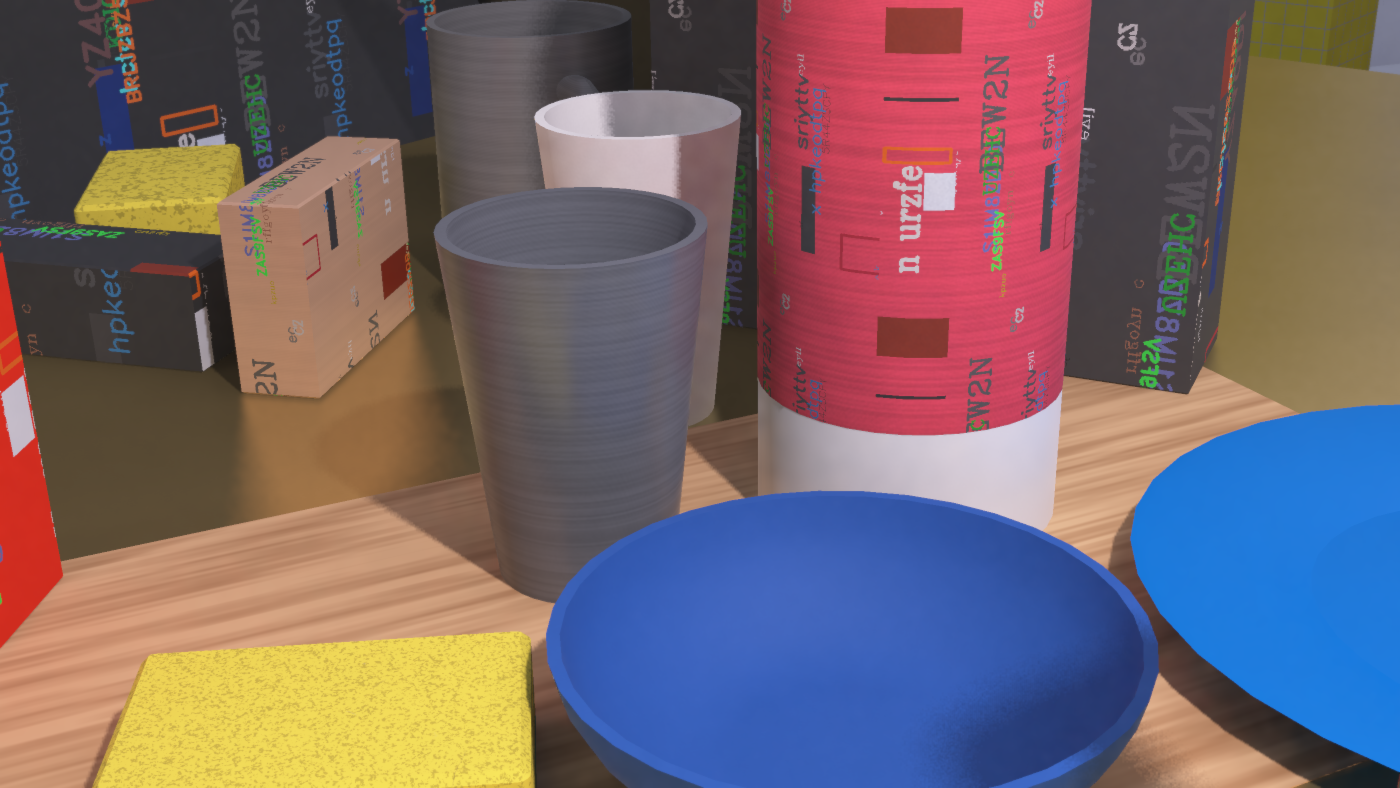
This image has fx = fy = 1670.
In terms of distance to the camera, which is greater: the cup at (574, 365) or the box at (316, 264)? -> box
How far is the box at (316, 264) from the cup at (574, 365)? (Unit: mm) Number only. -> 190
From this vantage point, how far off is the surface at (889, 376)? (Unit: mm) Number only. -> 441
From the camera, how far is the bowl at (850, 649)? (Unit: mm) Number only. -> 412
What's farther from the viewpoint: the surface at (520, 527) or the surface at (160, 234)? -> surface at (160, 234)
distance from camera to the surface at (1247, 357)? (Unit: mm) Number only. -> 601
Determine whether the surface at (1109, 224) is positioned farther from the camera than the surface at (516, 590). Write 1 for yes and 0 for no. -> 1
